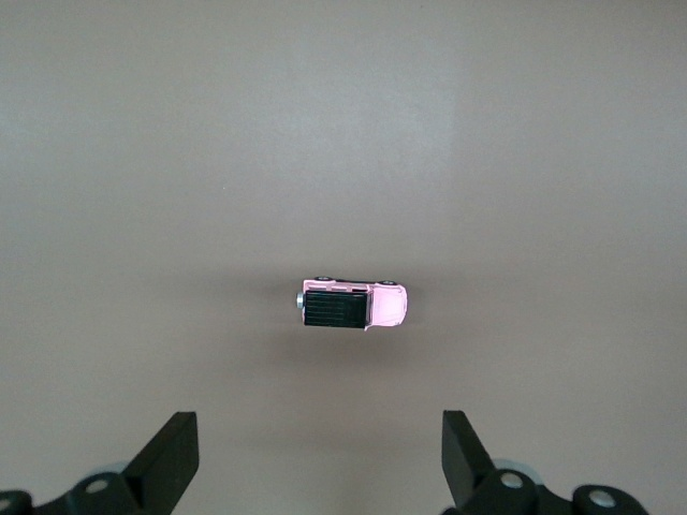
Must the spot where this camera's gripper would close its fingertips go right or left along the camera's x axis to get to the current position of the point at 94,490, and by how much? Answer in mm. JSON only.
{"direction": "left", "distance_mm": 52}

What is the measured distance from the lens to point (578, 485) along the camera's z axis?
0.564 metres

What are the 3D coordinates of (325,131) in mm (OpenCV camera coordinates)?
(-25, -153, 488)

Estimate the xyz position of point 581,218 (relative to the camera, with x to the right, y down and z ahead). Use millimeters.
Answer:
(286, -53, 504)

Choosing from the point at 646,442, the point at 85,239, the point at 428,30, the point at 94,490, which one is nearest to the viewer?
the point at 94,490

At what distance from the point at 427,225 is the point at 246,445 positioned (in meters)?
0.376

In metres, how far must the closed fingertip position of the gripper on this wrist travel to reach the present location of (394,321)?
0.330

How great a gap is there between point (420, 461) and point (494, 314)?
8.83 inches

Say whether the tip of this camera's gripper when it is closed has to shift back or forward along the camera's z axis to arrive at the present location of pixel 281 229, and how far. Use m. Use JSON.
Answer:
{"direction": "forward", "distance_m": 0.344}

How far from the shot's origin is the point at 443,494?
1.864 feet

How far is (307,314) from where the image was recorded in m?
0.471

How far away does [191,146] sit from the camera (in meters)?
0.491

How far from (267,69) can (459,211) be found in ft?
0.919

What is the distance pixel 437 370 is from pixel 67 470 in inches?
20.47

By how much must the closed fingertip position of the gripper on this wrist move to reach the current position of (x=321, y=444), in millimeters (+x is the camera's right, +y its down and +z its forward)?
(-24, 183, 391)

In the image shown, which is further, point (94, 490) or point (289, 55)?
point (289, 55)

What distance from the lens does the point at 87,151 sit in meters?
0.492

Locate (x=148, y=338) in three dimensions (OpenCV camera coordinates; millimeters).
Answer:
(-254, 98, 531)

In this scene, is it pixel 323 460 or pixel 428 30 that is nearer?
pixel 428 30

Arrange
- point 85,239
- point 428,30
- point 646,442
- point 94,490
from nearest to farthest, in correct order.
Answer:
1. point 94,490
2. point 428,30
3. point 85,239
4. point 646,442

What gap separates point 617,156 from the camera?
0.491 m

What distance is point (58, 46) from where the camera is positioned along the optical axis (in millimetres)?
472

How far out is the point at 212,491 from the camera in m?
0.568

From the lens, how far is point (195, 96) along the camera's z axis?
481 millimetres

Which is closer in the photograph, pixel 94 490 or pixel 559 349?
pixel 94 490

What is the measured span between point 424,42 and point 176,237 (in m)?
0.372

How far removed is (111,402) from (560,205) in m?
0.628
